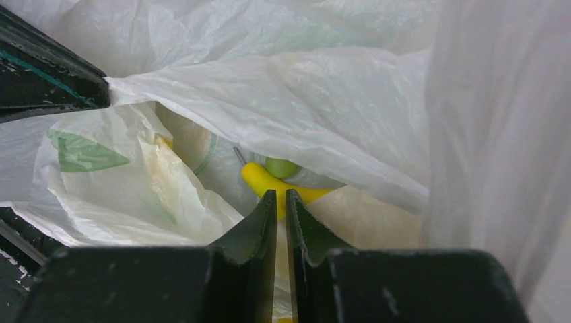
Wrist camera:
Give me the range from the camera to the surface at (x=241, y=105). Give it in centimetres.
Roughly 13.9 centimetres.
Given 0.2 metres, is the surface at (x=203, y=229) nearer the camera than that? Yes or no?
Yes.
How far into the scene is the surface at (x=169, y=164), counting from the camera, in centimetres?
Maybe 15.2 centimetres.
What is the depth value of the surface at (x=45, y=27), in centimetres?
Estimated at 15.3 centimetres.
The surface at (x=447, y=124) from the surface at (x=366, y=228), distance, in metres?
That's roughly 0.072 metres.
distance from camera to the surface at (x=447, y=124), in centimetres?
Close to 15.6 centimetres.
